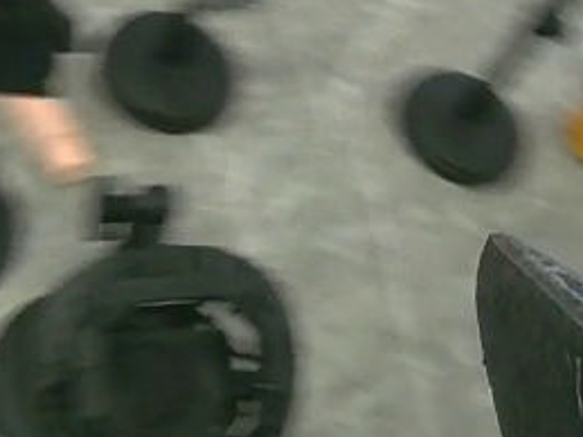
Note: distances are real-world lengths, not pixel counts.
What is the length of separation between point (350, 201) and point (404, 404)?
151 mm

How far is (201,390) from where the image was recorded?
0.36m

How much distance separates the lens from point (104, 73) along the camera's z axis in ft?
1.98

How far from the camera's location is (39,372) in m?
0.31

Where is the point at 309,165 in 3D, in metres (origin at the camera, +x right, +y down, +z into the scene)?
(0.013, -0.039, 0.640)

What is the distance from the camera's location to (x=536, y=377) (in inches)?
4.61

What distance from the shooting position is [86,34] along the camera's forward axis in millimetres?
635

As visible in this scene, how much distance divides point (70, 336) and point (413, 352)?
318mm

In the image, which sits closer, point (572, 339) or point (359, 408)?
point (572, 339)

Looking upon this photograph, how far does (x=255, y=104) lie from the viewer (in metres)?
0.65

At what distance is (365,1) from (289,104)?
0.17 m

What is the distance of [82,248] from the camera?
537mm

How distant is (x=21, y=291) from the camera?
0.51m

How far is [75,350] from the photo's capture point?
0.31m

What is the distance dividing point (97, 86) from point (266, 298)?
31.7 centimetres

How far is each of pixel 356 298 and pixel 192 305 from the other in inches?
10.70

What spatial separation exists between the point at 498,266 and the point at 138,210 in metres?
0.23

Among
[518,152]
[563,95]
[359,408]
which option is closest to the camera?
[359,408]

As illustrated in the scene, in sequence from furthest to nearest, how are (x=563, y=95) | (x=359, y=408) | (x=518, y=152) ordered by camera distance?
(x=563, y=95) > (x=518, y=152) > (x=359, y=408)

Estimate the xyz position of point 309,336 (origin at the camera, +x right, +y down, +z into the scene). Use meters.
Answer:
(0.011, 0.073, 0.561)

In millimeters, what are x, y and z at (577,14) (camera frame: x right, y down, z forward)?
(287, -206, 881)

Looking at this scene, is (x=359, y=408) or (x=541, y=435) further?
(x=359, y=408)

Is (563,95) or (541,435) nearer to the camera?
(541,435)
